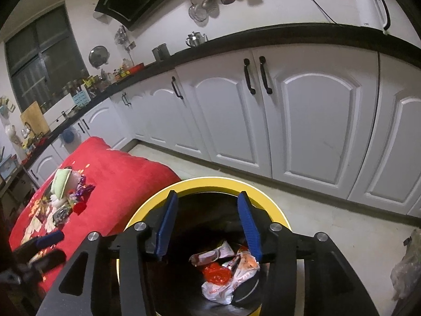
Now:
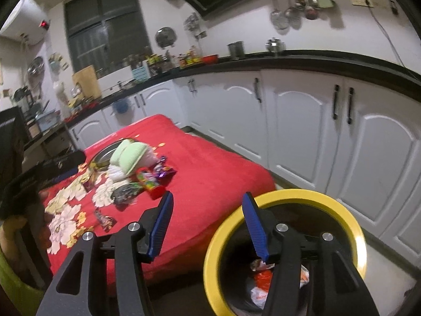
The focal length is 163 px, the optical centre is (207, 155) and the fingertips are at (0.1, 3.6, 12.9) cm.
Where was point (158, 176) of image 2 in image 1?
[78, 194]
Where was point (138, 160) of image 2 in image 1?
[65, 185]
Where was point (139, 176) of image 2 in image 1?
[68, 198]
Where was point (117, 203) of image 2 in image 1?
[56, 224]
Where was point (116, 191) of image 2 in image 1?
[55, 215]
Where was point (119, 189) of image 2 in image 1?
[56, 213]
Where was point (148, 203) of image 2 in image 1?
[76, 219]
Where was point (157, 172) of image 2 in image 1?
[78, 191]
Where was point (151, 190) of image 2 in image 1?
[72, 207]
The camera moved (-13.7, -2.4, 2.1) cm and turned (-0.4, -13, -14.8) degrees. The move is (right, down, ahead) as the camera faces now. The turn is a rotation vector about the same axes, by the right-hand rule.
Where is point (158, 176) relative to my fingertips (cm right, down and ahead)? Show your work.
Match in image 1: (78, 194)
Lens distortion: too large to triangulate
Estimated depth ≈ 31.1 cm
Right of the camera ≈ -9.8 cm
Down from the camera ≈ 4.1 cm
From the fingertips = (right, down, depth) - fingertips = (-9.8, 4.1, 31.1) - (0.1, 3.6, 12.9) = (-9.9, 0.5, 18.2) cm
Between the fingers? no
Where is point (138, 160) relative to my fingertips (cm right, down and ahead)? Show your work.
Match in image 1: (65, 185)
Lens distortion: too large to triangulate
Estimated depth ≈ 33.8 cm
Right of the camera ≈ -15.4 cm
Down from the camera ≈ 1.1 cm
From the fingertips = (right, down, depth) - fingertips = (-15.4, 1.1, 33.8) - (0.1, 3.6, 12.9) = (-15.5, -2.5, 20.9) cm
Between the fingers? no
